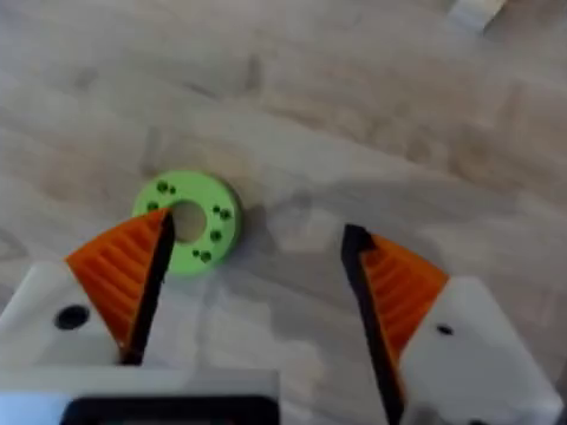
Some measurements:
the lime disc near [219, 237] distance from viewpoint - 35.2 centimeters
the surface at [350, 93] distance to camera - 36.1 centimeters
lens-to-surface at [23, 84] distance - 37.1 centimeters
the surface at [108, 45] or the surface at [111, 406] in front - the surface at [111, 406]
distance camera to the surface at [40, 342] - 12.2 centimeters
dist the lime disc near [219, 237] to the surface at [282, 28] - 18.5 centimeters
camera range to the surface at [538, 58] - 35.7 centimeters
